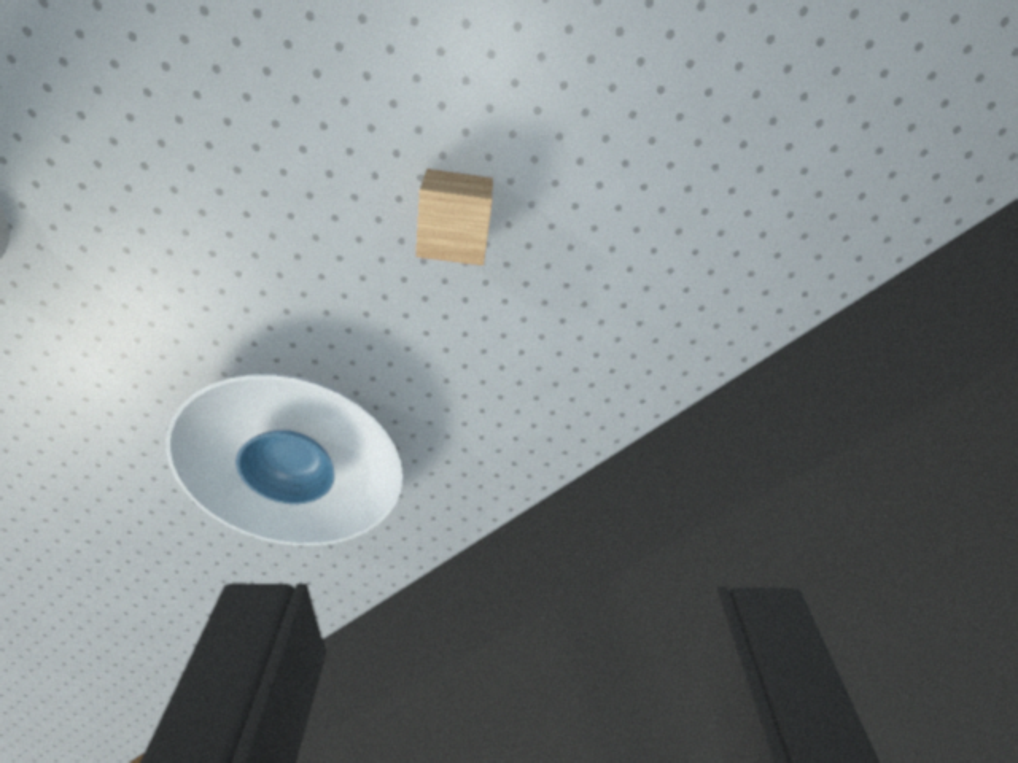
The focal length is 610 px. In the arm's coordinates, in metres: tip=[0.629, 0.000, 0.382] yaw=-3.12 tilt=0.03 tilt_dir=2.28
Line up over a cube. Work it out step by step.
Cube: pixel (454, 216)
Going straight down, the gripper lands at: (503, 149)
Gap right in the image: about -0.031 m
Gap up in the image: about -0.029 m
Image right, in the arm's axes = (cos(yaw), sin(yaw)) = (cos(-3.12), sin(-3.12)) = (-1.000, -0.022)
Image up, in the arm's axes = (-sin(yaw), cos(yaw)) = (0.022, -1.000)
Move = gap right * image right + gap up * image up = -0.031 * (-1.000, -0.022) + (-0.029) * (0.022, -1.000) = (0.030, 0.030) m
Target = tip + move = (0.629, 0.000) + (0.030, 0.030) = (0.659, 0.030) m
Length of the move = sqrt(0.030^2 + 0.030^2) = 0.042 m
Lined up before the move (within 0.02 m)? 0.042 >= 0.02, so no
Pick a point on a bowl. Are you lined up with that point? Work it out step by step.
Bowl: pixel (290, 409)
Going straight down, the gripper lands at: (503, 149)
Gap right in the image: about -0.176 m
Gap up in the image: about -0.206 m
Image right, in the arm's axes = (cos(yaw), sin(yaw)) = (cos(-3.12), sin(-3.12)) = (-1.000, -0.022)
Image up, in the arm's axes = (-sin(yaw), cos(yaw)) = (0.022, -1.000)
Move = gap right * image right + gap up * image up = -0.176 * (-1.000, -0.022) + (-0.206) * (0.022, -1.000) = (0.171, 0.210) m
Target = tip + move = (0.629, 0.000) + (0.171, 0.210) = (0.800, 0.210) m
Length of the move = sqrt(0.171^2 + 0.210^2) = 0.271 m
Lined up (within 0.02 m)? 0.271 >= 0.02, so no
